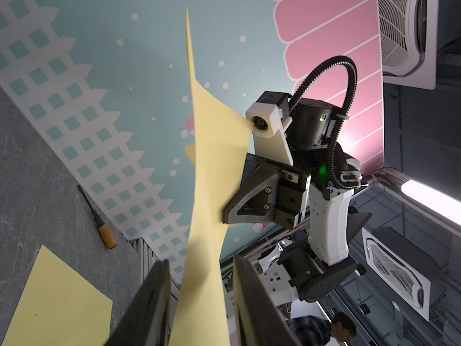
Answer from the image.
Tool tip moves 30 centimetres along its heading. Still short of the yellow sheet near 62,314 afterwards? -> no
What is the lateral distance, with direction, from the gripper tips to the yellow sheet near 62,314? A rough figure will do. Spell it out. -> left by twenty centimetres
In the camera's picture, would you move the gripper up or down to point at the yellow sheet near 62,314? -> down
